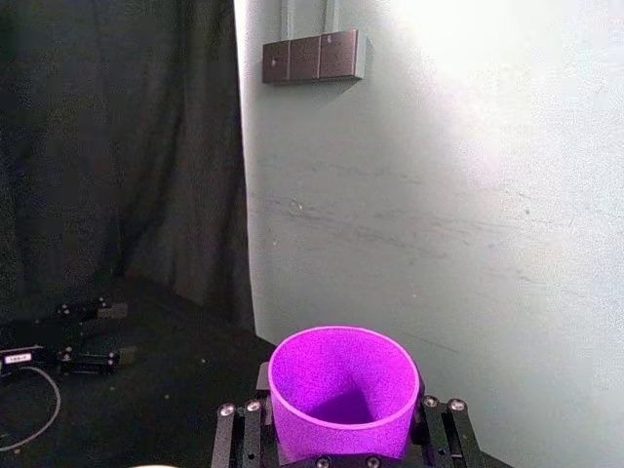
> Check: the cup at pixel (339, 389) nearer than 250 mm to camera?
Yep
> Can you measure the point at (571, 444) to the point at (540, 95), in mm?
597 mm
> Which has the lower depth value, the point at (353, 82) or the point at (540, 95)?
The point at (540, 95)
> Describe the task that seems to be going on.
The gripper seems to be holding or moving a bright purple cup.
> Let me check the distance from the point at (353, 82) to the cup at pixel (339, 389). Use mm.
770 mm
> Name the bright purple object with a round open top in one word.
Cup
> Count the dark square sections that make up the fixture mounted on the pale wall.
There are three dark square sections.
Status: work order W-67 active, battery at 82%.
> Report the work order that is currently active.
The active work order is W-67.
